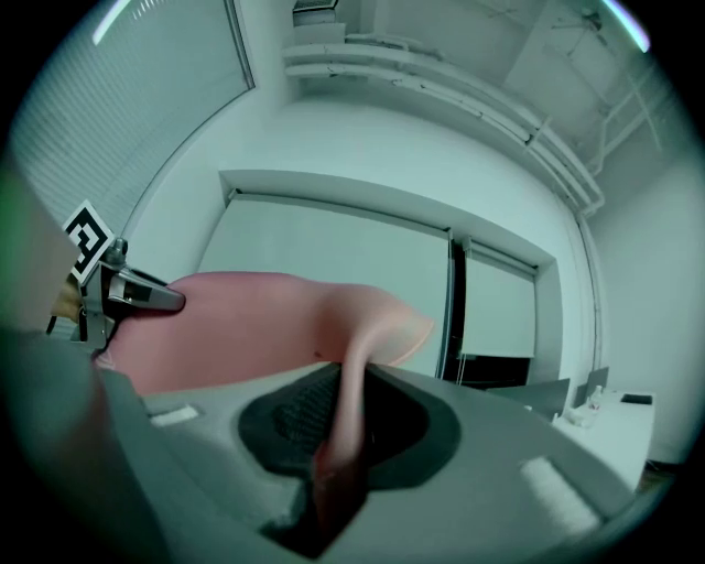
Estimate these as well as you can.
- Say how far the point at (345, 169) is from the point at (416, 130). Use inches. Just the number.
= 30.0
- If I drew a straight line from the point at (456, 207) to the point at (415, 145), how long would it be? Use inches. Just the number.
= 20.4
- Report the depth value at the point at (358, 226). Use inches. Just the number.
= 31.7
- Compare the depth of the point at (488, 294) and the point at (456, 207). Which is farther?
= point at (488, 294)
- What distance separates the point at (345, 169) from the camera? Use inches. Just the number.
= 28.2
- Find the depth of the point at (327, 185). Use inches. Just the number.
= 29.6
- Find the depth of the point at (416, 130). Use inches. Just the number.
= 35.7
